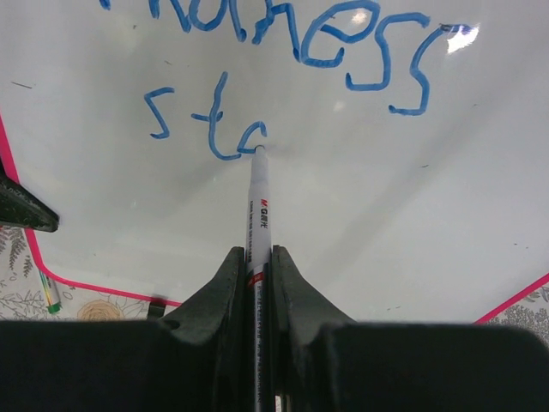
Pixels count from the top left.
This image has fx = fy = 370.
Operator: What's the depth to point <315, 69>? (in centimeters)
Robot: Maybe 15.8 cm.
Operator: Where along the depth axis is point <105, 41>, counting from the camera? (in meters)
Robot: The camera is 0.152 m from point <105, 41>.
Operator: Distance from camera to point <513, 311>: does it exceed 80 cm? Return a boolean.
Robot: False
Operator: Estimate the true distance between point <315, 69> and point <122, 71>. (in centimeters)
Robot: Looks like 8.5 cm.
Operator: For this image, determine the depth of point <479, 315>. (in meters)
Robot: Approximately 0.292 m.
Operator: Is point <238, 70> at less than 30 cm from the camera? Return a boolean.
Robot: True
